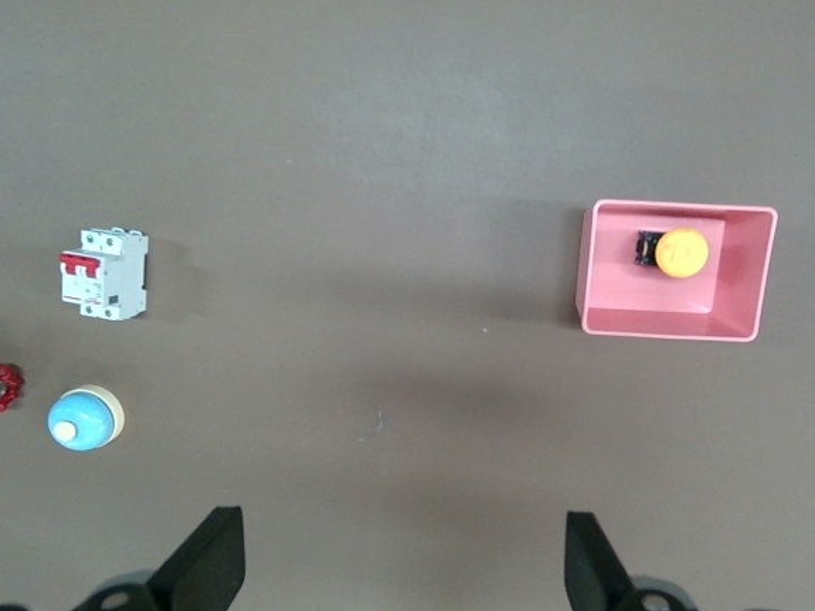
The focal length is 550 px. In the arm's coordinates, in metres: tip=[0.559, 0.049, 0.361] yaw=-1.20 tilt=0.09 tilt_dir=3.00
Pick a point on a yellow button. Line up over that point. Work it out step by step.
Yellow button: pixel (683, 251)
Going straight down, the gripper lands at: (447, 312)
Gap right in the picture ≈ 0.186 m
Gap up in the picture ≈ 0.062 m
Picture right, in the arm's axes = (cos(yaw), sin(yaw)) = (cos(-1.20), sin(-1.20)) = (0.362, -0.932)
Picture up, in the arm's axes = (-sin(yaw), cos(yaw)) = (0.932, 0.362)
Move = gap right × picture right + gap up × picture up = 0.186 × (0.362, -0.932) + 0.062 × (0.932, 0.362) = (0.125, -0.151) m
Target = tip + move = (0.559, 0.049) + (0.125, -0.151) = (0.684, -0.102) m
Length of the move = √(0.125² + (-0.151)²) = 0.196 m
Lined up already (within 0.02 m)? 0.196 ≥ 0.02, so no
